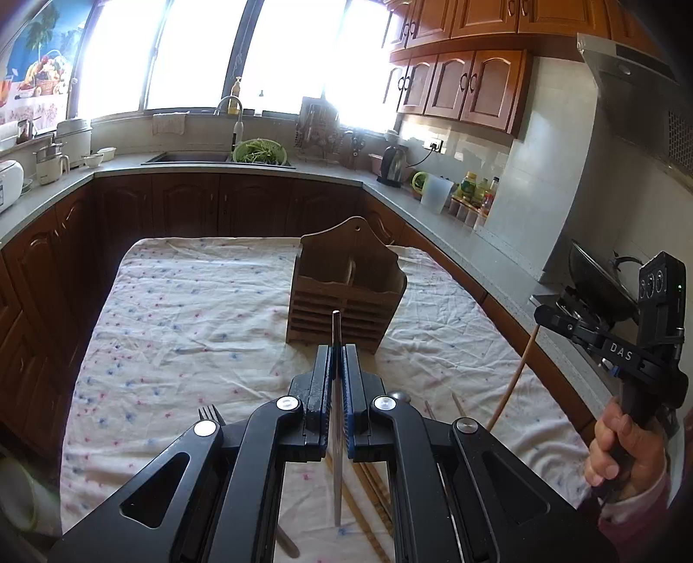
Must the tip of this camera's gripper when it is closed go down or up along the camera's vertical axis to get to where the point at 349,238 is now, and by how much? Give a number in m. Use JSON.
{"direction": "up", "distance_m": 0.099}

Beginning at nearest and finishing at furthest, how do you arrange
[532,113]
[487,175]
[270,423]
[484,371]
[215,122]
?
[270,423] → [484,371] → [532,113] → [487,175] → [215,122]

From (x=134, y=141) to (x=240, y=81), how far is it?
2.639 ft

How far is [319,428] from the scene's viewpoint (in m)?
0.068

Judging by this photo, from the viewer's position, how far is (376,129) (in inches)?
72.70

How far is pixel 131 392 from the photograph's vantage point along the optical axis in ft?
0.794

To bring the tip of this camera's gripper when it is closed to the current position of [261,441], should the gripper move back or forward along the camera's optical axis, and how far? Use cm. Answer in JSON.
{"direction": "back", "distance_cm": 7.3}

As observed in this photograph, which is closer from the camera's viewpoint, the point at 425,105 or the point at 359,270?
the point at 359,270

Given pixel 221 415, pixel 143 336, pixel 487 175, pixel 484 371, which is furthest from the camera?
pixel 487 175

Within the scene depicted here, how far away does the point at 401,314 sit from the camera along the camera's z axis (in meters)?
0.510

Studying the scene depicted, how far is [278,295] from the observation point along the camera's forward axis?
1.562ft

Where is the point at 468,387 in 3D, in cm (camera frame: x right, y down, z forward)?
(22.5, 17.1, 37.9)

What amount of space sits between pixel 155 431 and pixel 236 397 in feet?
0.373

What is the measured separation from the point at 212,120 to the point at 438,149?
1.468 metres

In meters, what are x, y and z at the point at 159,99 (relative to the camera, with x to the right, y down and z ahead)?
(-1.233, -1.310, 1.245)

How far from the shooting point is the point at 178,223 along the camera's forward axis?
1160mm

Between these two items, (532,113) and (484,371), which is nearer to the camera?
(484,371)

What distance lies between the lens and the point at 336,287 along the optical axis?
0.339 meters

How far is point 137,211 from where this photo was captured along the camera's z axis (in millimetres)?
1036

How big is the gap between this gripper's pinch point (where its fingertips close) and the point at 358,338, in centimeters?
26.7

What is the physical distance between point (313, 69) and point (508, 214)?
5.363ft

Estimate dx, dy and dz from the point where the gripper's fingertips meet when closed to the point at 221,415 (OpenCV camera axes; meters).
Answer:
(-0.129, 0.117, 0.133)

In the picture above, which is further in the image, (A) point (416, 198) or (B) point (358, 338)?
(A) point (416, 198)

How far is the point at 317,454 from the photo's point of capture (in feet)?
0.203

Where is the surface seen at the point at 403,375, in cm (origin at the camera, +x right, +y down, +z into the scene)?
(10.7, 13.9, 38.2)

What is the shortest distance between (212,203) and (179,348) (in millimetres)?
1038

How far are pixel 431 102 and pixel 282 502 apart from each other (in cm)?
162.5
